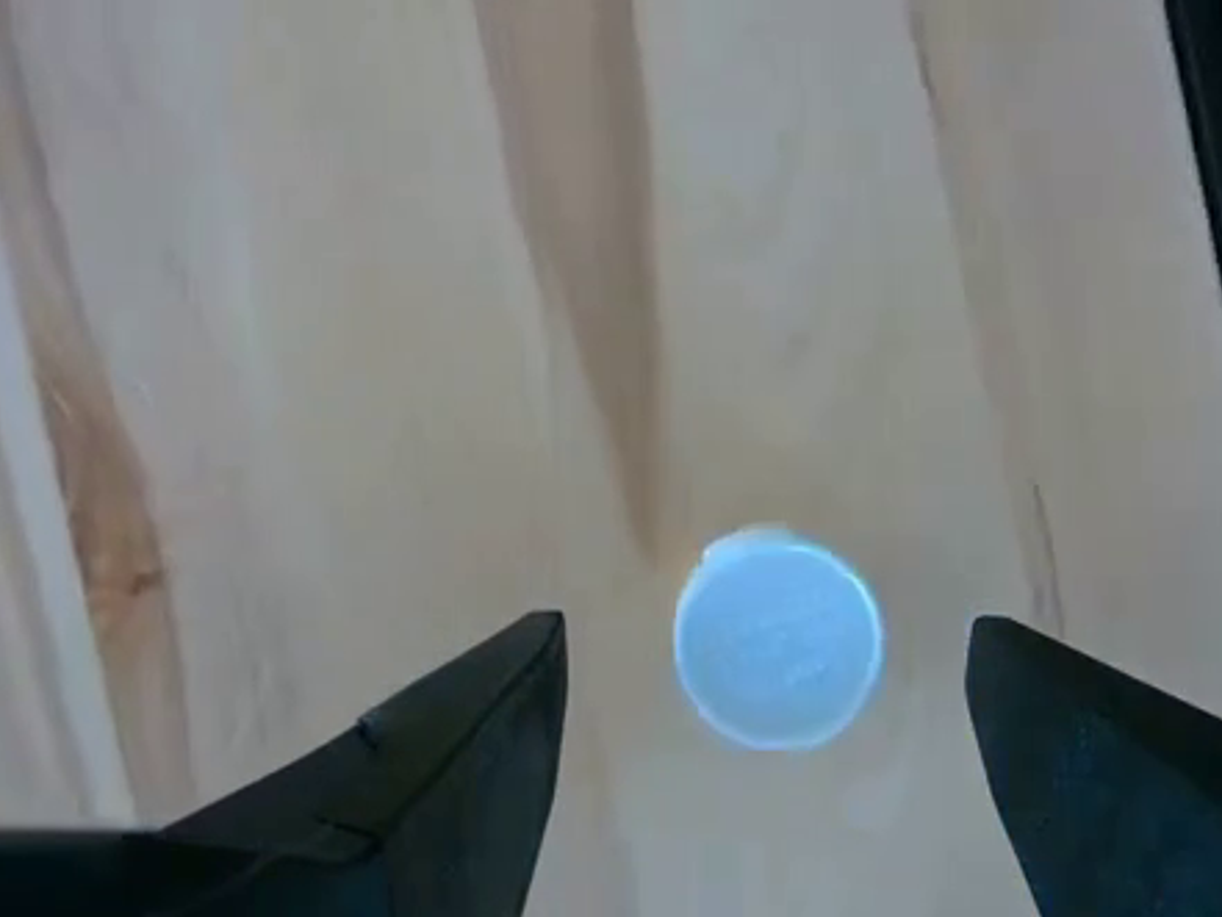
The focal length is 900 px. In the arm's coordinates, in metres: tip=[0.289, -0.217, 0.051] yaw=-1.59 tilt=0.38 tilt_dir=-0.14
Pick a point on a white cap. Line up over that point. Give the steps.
White cap: at (777, 641)
Where the gripper would land: (785, 657)
Error right in the image ≈ -0.001 m
Error up in the image ≈ 0.002 m
Image right, in the arm's axes = (cos(yaw), sin(yaw)) = (cos(-1.59), sin(-1.59)) = (-0.019, -1.000)
Image up, in the arm's axes = (-sin(yaw), cos(yaw)) = (1.000, -0.019)
Move = error right × image right + error up × image up = -0.001 × (-0.019, -1.000) + 0.002 × (1.000, -0.019) = (0.002, 0.001) m
New position = tip + move = (0.289, -0.217) + (0.002, 0.001) = (0.291, -0.216) m
Length of the move = √(0.002² + 0.001²) = 0.002 m
Already lined up (within 0.02 m)? 0.002 < 0.02, so yes
